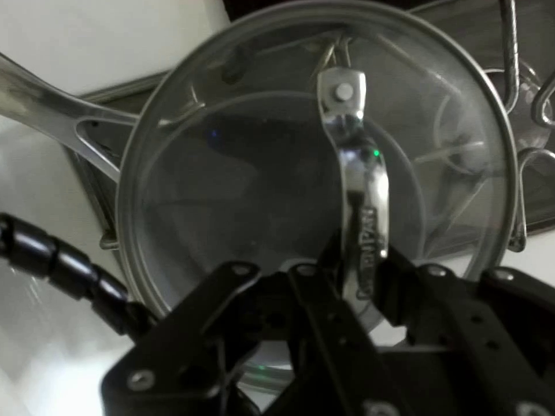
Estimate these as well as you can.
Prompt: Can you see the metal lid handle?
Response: yes

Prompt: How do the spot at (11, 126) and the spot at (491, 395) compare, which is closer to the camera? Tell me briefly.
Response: the spot at (491, 395)

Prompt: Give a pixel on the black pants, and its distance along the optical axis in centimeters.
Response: The camera can't see the black pants from here.

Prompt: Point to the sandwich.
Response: No sandwich in view, so I can't say.

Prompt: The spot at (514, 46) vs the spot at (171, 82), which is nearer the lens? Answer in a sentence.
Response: The spot at (171, 82) is nearer.

